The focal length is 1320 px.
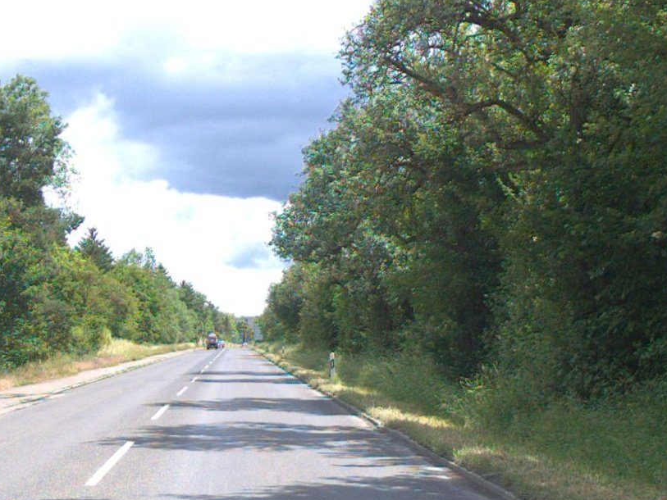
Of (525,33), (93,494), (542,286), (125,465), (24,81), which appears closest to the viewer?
(93,494)

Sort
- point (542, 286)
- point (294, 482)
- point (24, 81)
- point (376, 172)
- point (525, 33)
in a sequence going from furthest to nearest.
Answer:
point (24, 81)
point (376, 172)
point (542, 286)
point (525, 33)
point (294, 482)

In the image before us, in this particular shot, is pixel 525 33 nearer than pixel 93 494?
No

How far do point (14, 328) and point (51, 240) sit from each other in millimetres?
5689

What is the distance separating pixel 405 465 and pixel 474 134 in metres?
9.68

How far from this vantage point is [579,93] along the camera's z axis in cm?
2009

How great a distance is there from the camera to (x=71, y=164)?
2734 inches

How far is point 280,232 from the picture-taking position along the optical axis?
64062 millimetres

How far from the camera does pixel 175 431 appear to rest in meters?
22.4

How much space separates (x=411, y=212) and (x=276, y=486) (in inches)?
774

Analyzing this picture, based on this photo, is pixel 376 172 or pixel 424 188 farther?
pixel 376 172

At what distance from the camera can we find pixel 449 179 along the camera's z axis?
31183mm

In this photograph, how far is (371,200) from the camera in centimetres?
3521

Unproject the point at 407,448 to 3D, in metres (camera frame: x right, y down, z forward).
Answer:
(1.07, 2.77, 19.31)

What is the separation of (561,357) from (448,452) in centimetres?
537

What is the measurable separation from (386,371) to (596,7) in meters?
31.7

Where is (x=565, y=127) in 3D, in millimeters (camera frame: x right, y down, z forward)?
(3561, -1788, 20768)

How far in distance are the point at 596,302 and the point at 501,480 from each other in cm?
828

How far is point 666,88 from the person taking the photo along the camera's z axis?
12383 millimetres

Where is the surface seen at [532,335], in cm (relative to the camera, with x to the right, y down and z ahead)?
(356, 147, 2394)

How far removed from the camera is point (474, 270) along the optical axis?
104 feet

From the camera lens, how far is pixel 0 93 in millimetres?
56674

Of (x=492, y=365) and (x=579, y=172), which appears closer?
(x=579, y=172)
